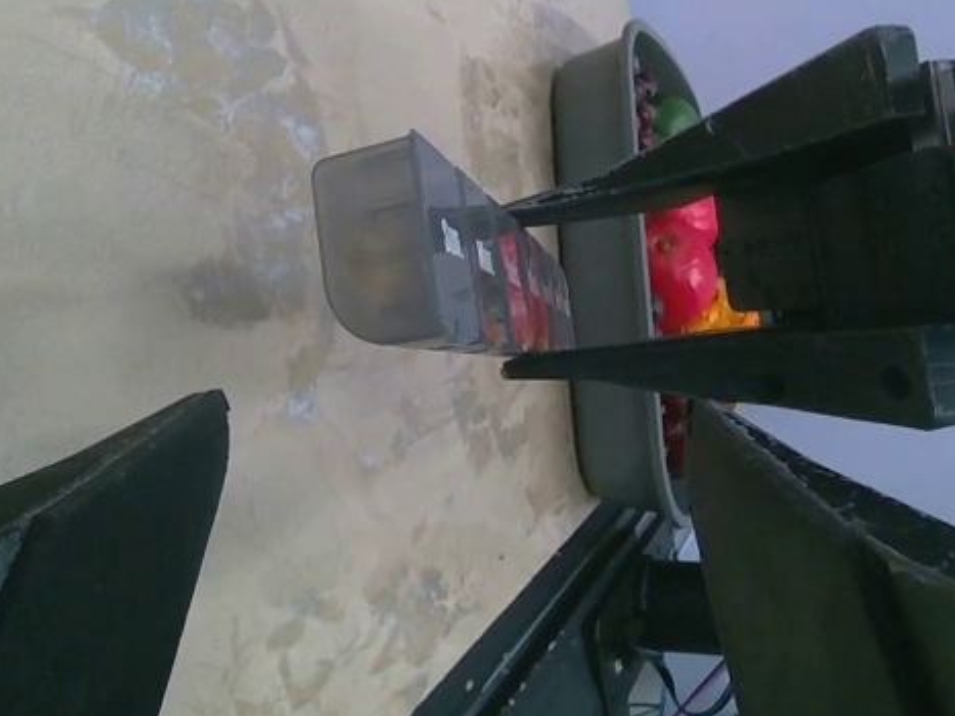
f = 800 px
- Which direction and how far sideways to align the fingertips with the grey tray at <602, 254>?
A) left: 0.078 m
B) right: 0.078 m
- B)
- Advance the TCP 0.15 m along its approach direction: would it remain short of the grey tray at <602, 254>?
A) No
B) Yes
- B)
